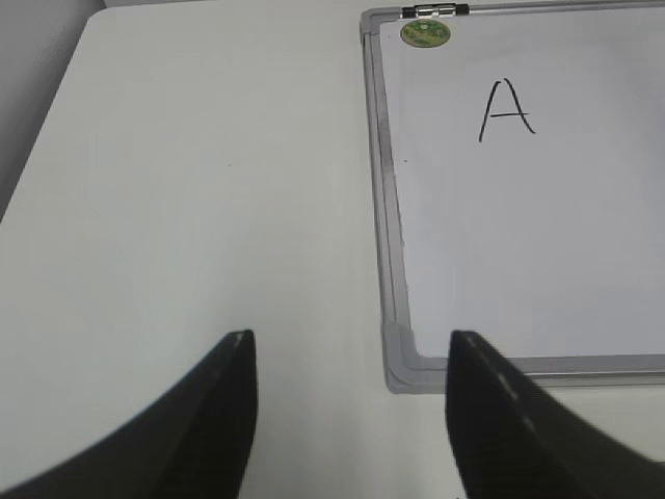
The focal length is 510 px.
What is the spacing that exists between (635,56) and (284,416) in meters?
0.502

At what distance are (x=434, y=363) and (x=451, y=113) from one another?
0.259 meters

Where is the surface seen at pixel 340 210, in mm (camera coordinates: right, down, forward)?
(7, -19, 436)

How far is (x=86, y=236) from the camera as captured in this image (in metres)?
0.433

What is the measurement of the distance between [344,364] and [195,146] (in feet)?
0.871

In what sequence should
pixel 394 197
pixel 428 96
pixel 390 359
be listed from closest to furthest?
1. pixel 390 359
2. pixel 394 197
3. pixel 428 96

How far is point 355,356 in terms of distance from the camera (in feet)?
1.165

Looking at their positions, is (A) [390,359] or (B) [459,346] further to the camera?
(A) [390,359]

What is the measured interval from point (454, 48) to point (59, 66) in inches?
18.05

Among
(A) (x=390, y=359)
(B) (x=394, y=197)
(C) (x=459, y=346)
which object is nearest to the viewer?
(C) (x=459, y=346)

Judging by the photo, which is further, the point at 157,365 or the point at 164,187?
the point at 164,187

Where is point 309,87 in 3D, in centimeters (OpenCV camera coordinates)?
(-2.5, -15.2, 54.0)

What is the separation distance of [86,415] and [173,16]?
494mm

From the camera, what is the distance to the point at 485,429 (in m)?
0.091

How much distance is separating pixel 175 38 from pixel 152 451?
619mm

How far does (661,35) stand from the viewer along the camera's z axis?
1.828 ft

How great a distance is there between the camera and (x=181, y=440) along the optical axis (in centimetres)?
7.5

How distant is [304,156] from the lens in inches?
18.82

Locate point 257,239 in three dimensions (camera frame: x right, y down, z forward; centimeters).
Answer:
(-6.2, 0.6, 42.2)

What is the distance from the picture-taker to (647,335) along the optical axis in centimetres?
35.0

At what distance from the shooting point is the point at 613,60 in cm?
53.3

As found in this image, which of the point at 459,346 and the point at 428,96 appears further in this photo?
the point at 428,96

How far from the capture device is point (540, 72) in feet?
1.734
